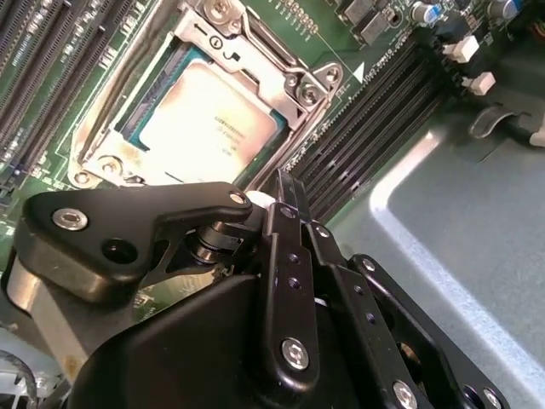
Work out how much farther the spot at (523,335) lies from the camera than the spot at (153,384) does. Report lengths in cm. 5.9
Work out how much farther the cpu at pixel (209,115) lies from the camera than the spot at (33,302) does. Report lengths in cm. 6.0
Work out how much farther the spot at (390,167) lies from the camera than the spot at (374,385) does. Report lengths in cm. 10.9
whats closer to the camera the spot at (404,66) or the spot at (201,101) spot at (201,101)
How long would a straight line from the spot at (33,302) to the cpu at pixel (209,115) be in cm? 8.3
